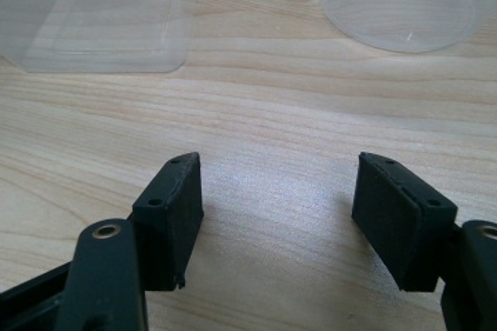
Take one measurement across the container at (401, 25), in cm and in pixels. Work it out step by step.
True size ~ 7.5 cm
Edges: (336, 26), (479, 26)
Size in the image = 479 - 336 = 143 px
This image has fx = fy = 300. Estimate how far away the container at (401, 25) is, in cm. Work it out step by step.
Depth = focal length * true size / size in the image = 300 * 7.5 / 143 = 15.7 cm
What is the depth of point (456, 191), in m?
0.11
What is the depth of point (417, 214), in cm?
6.4
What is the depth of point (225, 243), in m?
0.10
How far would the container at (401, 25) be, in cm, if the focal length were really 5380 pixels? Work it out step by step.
Depth = focal length * true size / size in the image = 5380 * 7.5 / 143 = 282.2 cm
